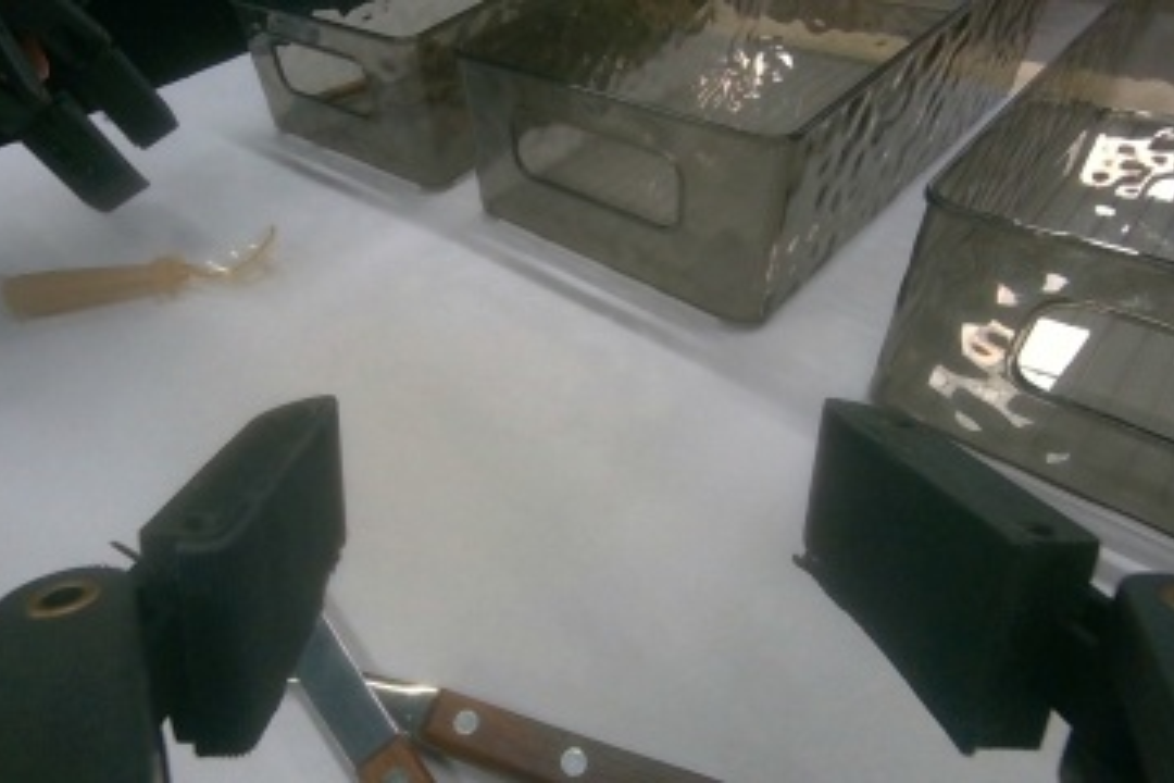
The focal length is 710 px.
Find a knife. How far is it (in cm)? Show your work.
Pixel: (379, 752)
Edges: (330, 728), (377, 699)
Size in pixels = √((377 - 330)² + (728 - 699)²) = 55 px
Real size ≈ 1.3 cm
Depth = focal length × real size / size in pixels = 710 × 1.3 / 55 = 16.8 cm
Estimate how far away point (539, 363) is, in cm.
26.7
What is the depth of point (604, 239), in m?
0.291
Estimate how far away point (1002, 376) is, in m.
0.195
